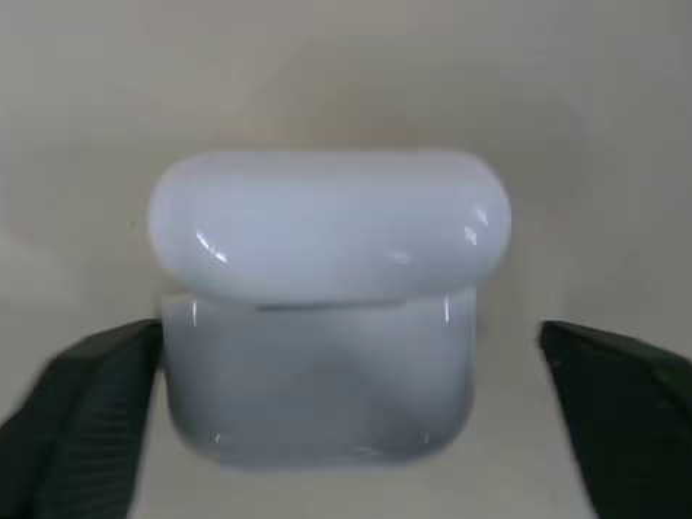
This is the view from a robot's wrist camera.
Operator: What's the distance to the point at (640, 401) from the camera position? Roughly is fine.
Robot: 0.07m.
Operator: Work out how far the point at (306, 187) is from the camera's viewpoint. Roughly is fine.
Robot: 0.07m.
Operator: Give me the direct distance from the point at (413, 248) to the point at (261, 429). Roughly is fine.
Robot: 0.04m.
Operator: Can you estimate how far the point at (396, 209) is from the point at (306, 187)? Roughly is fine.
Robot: 0.01m.
